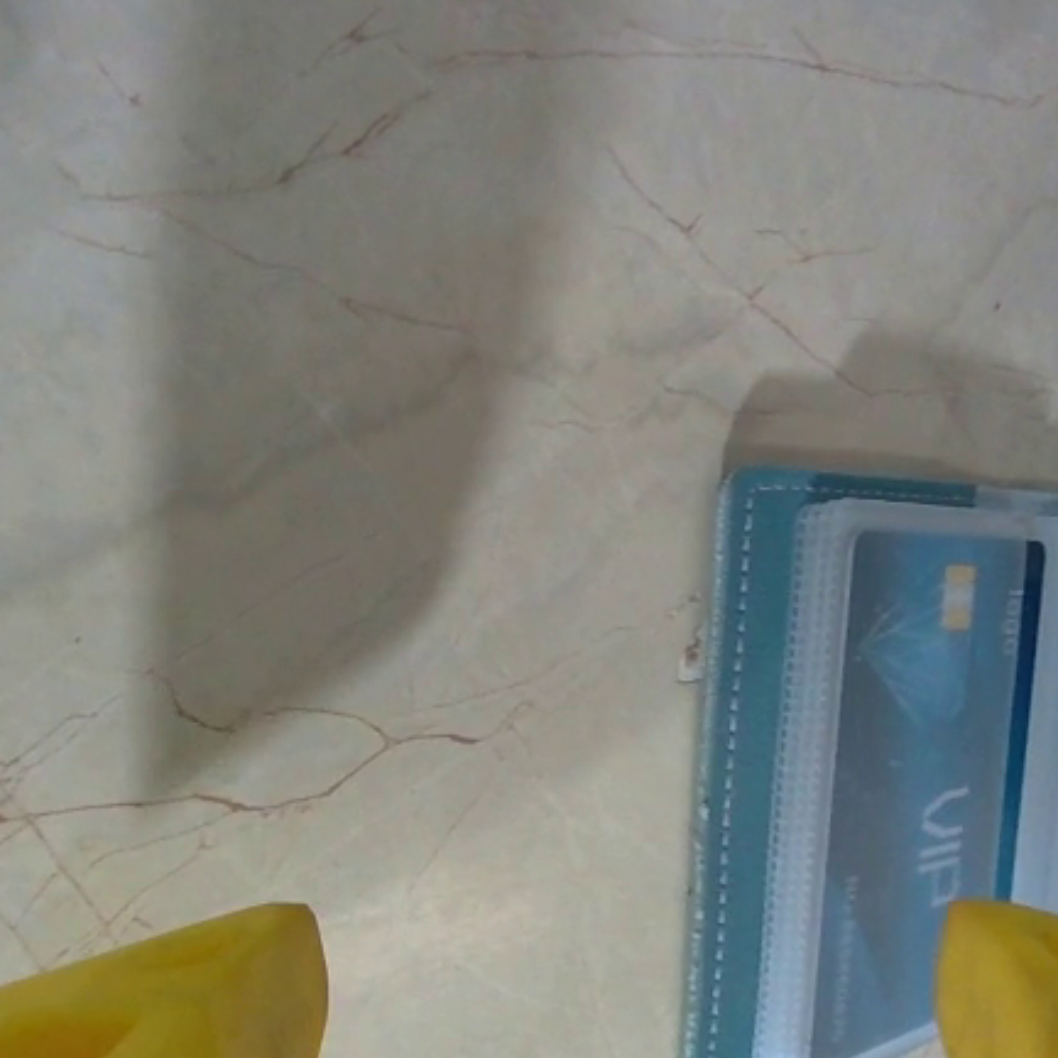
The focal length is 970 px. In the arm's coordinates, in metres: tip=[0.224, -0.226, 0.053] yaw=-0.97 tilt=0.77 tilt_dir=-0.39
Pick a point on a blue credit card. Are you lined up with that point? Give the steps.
Blue credit card: pixel (941, 606)
Where the gripper would land if lowered vertically: (447, 858)
Offset right in the picture ≈ 0.084 m
Offset up in the picture ≈ 0.029 m
Picture right, in the arm's axes = (cos(yaw), sin(yaw)) = (cos(-0.97), sin(-0.97)) = (0.565, -0.825)
Picture up, in the arm's axes = (-sin(yaw), cos(yaw)) = (0.825, 0.565)
Move = offset right × picture right + offset up × picture up = 0.084 × (0.565, -0.825) + 0.029 × (0.825, 0.565) = (0.071, -0.053) m
Target = tip + move = (0.224, -0.226) + (0.071, -0.053) = (0.295, -0.279) m
Distance to move = √(0.071² + (-0.053)²) = 0.089 m
Lined up (within 0.02 m)? 0.089 ≥ 0.02, so no
